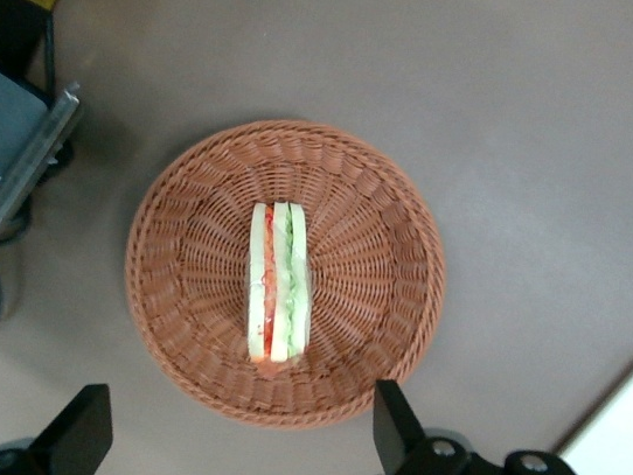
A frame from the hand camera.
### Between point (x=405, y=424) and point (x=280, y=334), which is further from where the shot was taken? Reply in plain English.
Point (x=280, y=334) is more distant.

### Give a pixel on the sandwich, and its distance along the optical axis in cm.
(x=278, y=283), 37.8 cm

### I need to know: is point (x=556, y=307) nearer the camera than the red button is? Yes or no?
I don't see the red button anywhere in the frame.

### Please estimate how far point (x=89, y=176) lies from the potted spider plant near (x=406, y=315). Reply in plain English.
I don't see a potted spider plant.

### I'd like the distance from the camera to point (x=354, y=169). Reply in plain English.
It's about 41.4 cm away.

